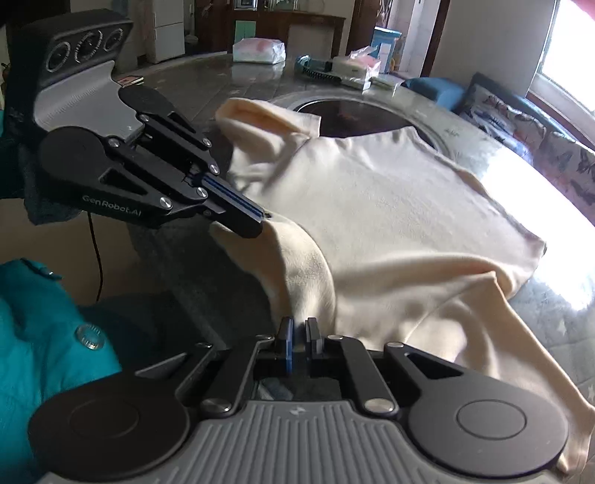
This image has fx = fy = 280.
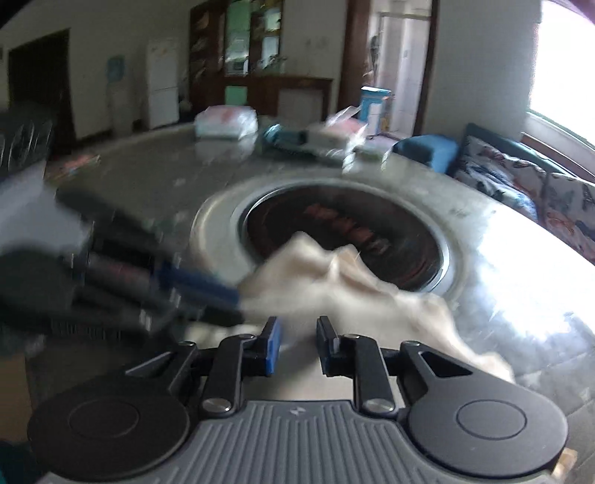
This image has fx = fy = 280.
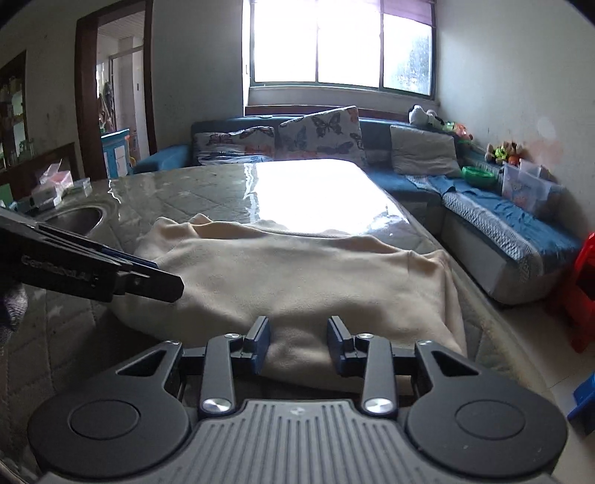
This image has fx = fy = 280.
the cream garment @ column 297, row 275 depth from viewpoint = 0.21 m.
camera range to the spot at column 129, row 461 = 0.03 m.
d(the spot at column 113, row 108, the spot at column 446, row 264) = 4.64 m.
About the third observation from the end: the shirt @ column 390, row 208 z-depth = 0.26 m.
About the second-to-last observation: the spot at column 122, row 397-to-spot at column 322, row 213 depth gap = 0.28 m.
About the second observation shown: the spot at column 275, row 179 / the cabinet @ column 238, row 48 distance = 4.66 m.
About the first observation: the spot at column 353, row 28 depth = 1.87 m.
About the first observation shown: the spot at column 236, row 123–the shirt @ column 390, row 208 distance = 0.21 m.
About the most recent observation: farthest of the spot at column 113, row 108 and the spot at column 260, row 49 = The spot at column 113, row 108.
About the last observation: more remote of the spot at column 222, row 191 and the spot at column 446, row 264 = The spot at column 222, row 191.
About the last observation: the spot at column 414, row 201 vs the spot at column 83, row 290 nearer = The spot at column 83, row 290.
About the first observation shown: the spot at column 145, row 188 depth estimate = 0.13 m.
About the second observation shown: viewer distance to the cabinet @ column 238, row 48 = 3.51 m.
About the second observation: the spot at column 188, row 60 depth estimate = 3.51 m.
